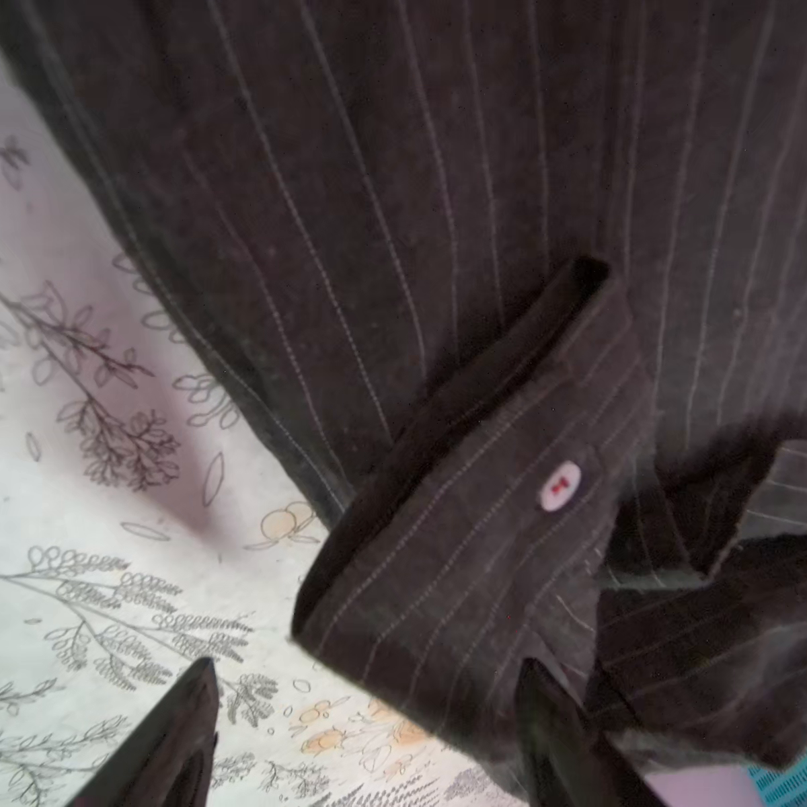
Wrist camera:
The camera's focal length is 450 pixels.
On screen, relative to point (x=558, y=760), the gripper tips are higher.
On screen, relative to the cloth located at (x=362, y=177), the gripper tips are lower.
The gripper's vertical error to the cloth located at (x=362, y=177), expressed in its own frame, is 3.5 in up.
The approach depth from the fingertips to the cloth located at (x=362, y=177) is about 0.4 in.
